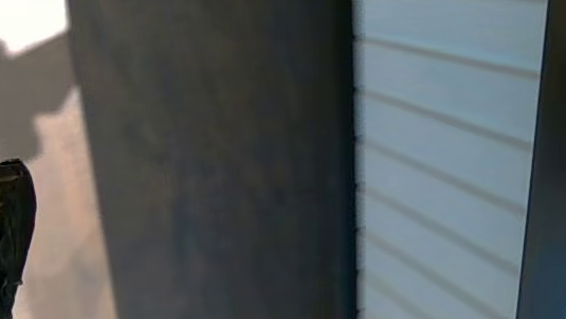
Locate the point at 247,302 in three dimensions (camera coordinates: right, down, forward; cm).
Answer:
(-2.2, 8.9, 41.8)

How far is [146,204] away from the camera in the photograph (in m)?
0.372

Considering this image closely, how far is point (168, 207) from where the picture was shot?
0.378 m

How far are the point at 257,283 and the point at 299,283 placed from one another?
0.097 feet

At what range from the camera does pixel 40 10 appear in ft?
1.060

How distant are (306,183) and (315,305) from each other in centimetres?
8.6

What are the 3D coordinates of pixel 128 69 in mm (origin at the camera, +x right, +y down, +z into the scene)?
(-78, -45, 349)

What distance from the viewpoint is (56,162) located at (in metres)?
0.345

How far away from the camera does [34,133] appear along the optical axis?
33.6cm

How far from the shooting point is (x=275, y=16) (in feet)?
1.232

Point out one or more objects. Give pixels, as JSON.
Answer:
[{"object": "thin black handle strip", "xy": [560, 218]}]

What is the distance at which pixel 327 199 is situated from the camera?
1.384 feet

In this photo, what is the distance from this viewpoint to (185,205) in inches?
15.04
